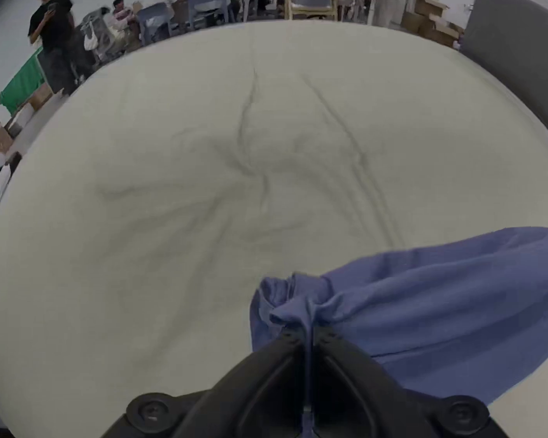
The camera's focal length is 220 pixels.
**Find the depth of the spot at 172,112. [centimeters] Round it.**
30

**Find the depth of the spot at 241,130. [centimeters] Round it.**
26

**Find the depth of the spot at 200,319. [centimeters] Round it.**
15

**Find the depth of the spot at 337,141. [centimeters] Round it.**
24

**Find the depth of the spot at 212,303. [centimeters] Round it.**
15

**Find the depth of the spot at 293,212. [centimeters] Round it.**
19

